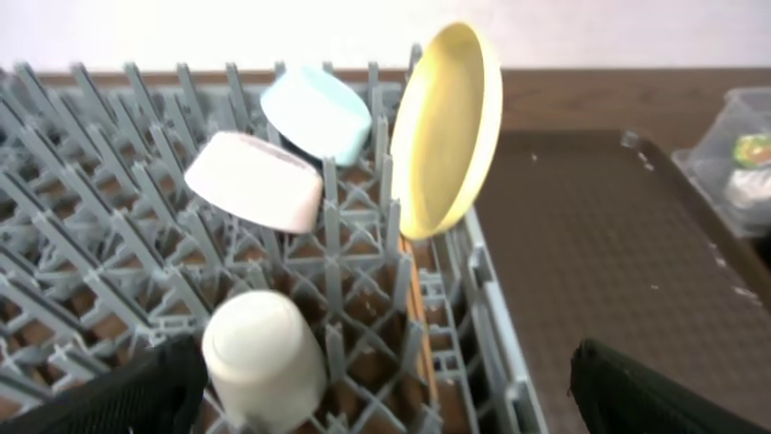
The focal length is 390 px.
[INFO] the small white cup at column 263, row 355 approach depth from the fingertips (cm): 8.9
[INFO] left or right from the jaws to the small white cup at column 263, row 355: left
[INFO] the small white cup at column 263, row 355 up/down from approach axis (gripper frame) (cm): down 9.1
